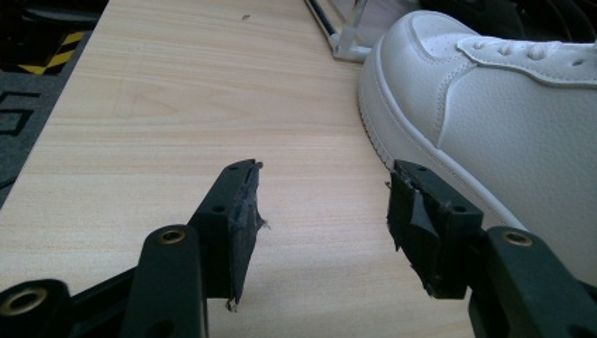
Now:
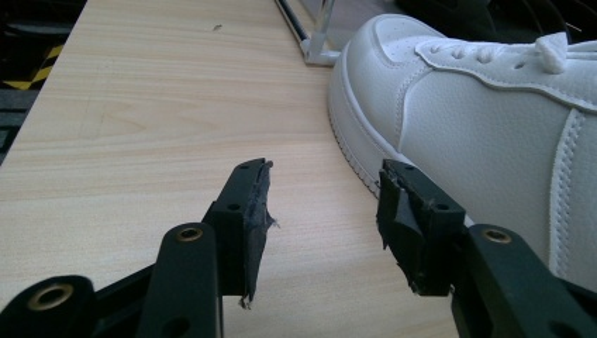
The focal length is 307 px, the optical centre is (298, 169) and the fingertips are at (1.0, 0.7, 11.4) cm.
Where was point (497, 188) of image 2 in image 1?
[550, 186]
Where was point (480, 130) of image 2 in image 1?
[531, 127]
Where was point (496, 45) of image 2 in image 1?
[548, 43]
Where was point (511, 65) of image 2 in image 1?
[568, 62]
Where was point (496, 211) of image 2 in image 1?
[547, 210]
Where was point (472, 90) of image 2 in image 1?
[522, 87]
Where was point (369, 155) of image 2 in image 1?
[404, 150]
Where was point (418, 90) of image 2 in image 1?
[461, 86]
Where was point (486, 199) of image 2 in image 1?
[536, 197]
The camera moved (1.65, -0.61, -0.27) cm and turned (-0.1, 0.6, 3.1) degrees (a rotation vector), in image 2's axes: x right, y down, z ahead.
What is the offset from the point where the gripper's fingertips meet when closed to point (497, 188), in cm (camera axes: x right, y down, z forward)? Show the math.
Same point in image 1: (550, 186)
Lens distortion: small
Without the rotation = (550, 186) rotated by (0.1, -0.6, -3.1) degrees = (545, 172)
Parallax in x = 545 - 497 = 48 px
Pixels from centre = 545 - 298 = 247 px
Depth = (focal length · move right - pixels from centre · move ahead) / parallax = (307 · 1.65 - 247 · (-0.27)) / 48 = (506.55 - (-66.69)) / 48 = 573.24 / 48 = 11.9 cm
Right of the camera = (x - centre x) · depth / focal length = (497 - 298) · 11.9 / 307 = 7.7 cm
Down from the camera = (y - centre y) · depth / focal length = (188 - 169) · 11.9 / 307 = 0.7 cm
Offset = (right, down, depth) - fingertips = (7.7, 0.7, 11.9) - (1.0, 0.7, 11.4) = (6.7, 0.0, 0.5) cm
Would the fingertips close on that exact spot? no
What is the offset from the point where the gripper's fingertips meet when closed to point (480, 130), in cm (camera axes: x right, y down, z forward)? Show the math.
Same point in image 1: (531, 127)
Lens distortion: small
Without the rotation = (531, 127) rotated by (0.1, -0.6, -3.1) degrees = (523, 114)
Parallax in x = 523 - 480 = 43 px
Pixels from centre = 523 - 298 = 225 px
Depth = (focal length · move right - pixels from centre · move ahead) / parallax = (307 · 1.65 - 225 · (-0.27)) / 43 = (506.55 - (-60.75)) / 43 = 567.3 / 43 = 13.2 cm
Right of the camera = (x - centre x) · depth / focal length = (480 - 298) · 13.2 / 307 = 7.8 cm
Down from the camera = (y - centre y) · depth / focal length = (130 - 169) · 13.2 / 307 = -1.7 cm
Offset = (right, down, depth) - fingertips = (7.8, -1.7, 13.2) - (1.0, 0.7, 11.4) = (6.8, -2.4, 1.8) cm
Would the fingertips close on that exact spot? no
